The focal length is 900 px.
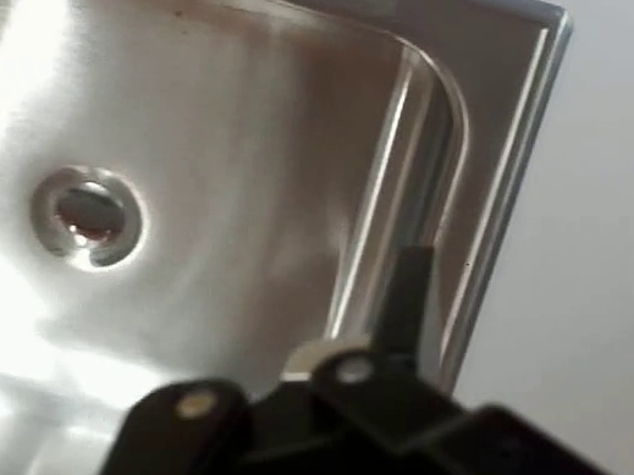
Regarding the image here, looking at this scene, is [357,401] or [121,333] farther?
[121,333]

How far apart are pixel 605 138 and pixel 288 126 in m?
0.158

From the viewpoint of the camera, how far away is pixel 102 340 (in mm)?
522

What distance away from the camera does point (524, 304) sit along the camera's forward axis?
447mm

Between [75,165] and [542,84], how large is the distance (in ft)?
0.809

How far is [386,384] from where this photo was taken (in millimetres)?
114

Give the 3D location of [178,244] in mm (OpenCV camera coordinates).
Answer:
(-69, 3, 495)

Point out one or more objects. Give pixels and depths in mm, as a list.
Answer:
- steel sink (495,47): 394 mm

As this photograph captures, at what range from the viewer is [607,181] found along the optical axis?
16.49 inches

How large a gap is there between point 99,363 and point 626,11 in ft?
1.096

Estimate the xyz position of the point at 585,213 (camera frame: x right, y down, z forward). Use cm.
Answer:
(13.1, -1.2, 42.6)

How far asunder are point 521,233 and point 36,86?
0.256 m

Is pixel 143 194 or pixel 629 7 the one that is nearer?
pixel 629 7

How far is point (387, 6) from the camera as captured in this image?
1.303 feet

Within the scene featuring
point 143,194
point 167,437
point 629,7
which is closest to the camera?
point 167,437

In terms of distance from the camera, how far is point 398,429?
104 mm

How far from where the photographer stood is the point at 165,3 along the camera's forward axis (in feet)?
1.500

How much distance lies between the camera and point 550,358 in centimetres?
45.3
